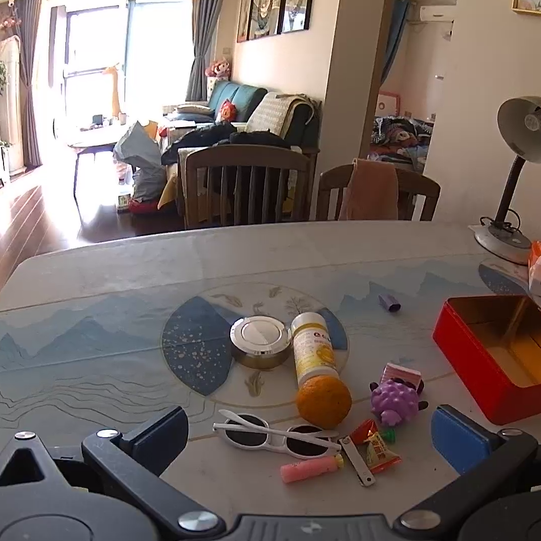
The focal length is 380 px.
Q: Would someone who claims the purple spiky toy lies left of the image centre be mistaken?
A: Yes
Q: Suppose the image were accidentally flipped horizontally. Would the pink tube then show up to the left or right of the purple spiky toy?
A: Right
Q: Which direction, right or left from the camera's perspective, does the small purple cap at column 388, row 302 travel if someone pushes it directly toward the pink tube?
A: Left
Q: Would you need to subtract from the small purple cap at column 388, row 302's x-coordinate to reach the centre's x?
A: Yes
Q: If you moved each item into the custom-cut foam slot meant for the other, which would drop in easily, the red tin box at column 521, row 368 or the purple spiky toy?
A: The purple spiky toy
